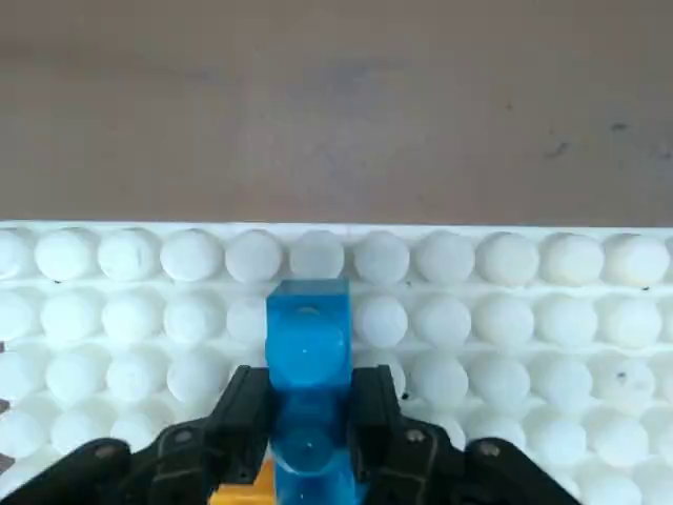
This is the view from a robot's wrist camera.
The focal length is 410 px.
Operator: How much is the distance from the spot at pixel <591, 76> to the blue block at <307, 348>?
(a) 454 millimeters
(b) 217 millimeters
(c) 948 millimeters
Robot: b
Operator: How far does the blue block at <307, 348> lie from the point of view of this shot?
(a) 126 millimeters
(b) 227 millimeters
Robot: a
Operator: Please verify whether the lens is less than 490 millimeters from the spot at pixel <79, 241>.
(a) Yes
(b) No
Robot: a
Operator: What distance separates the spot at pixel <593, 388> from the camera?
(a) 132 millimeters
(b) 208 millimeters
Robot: b
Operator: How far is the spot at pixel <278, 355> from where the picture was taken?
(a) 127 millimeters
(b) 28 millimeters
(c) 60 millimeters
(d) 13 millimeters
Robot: a
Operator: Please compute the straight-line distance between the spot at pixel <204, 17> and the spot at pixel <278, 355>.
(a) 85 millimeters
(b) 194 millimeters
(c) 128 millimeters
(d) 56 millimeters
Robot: b
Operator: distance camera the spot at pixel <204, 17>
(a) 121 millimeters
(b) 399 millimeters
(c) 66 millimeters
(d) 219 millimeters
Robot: d
